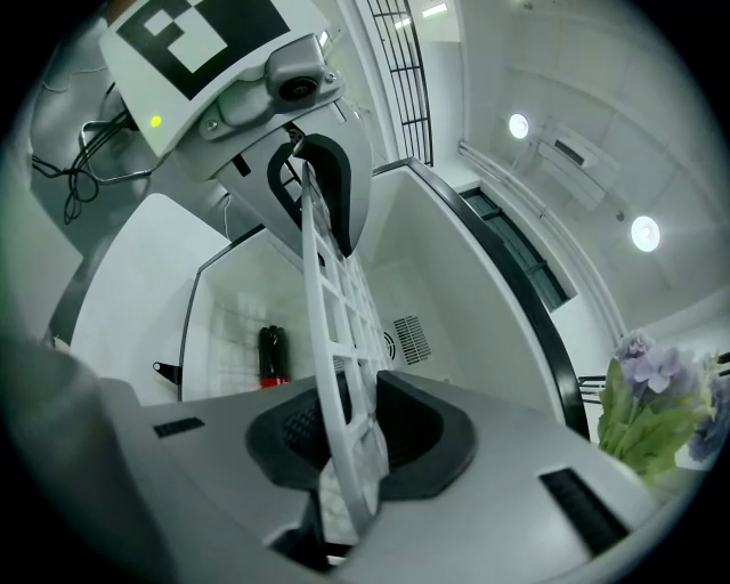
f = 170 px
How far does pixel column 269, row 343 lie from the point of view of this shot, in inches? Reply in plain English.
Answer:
Pixel column 269, row 343 is at a depth of 13.1 inches.
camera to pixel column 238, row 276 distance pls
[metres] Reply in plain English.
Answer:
Pixel column 238, row 276 has a depth from the camera of 0.289 metres.
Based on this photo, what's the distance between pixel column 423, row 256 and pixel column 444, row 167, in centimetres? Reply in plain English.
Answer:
Pixel column 444, row 167 lies at a distance from pixel column 423, row 256 of about 564.1 centimetres.
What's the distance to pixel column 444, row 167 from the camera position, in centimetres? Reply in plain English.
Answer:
The camera sees pixel column 444, row 167 at a depth of 415.6 centimetres.
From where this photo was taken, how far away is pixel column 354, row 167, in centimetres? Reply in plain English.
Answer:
The distance from the camera to pixel column 354, row 167 is 10.2 centimetres.
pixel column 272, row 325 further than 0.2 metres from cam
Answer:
Yes
